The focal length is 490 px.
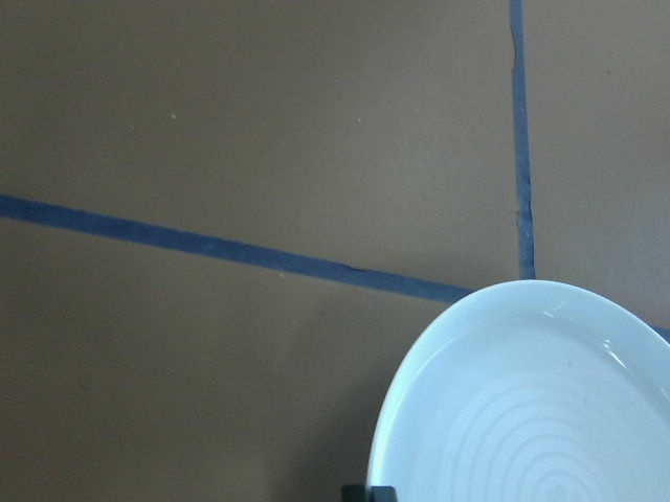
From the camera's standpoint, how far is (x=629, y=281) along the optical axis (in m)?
0.281

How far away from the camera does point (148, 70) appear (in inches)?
9.44

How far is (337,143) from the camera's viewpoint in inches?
10.18

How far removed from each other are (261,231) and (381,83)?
0.387 feet

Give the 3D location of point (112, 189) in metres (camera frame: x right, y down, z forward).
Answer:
(-0.099, -0.028, 0.215)

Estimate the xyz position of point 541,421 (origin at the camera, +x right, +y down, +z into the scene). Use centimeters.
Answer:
(9.2, 7.5, 21.7)

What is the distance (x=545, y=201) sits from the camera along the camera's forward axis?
0.284m

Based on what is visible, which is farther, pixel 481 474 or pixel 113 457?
pixel 481 474

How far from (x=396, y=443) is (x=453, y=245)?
0.109 m

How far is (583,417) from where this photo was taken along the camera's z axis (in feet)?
0.731

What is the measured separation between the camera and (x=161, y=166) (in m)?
0.225

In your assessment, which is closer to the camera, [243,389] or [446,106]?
[243,389]

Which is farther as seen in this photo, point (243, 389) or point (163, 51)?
point (163, 51)

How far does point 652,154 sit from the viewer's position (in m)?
0.321

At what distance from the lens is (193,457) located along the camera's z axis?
0.192 m

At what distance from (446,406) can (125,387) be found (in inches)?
5.15

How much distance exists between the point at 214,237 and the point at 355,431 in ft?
0.351

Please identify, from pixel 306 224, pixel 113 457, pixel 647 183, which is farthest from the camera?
pixel 647 183

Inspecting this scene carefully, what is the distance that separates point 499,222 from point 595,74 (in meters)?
0.148

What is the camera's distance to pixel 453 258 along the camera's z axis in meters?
0.255

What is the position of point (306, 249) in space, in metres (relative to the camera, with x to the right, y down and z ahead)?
(-0.014, -0.002, 0.234)

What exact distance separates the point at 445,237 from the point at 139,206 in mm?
151

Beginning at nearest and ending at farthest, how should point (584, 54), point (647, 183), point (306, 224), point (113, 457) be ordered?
point (113, 457)
point (306, 224)
point (647, 183)
point (584, 54)
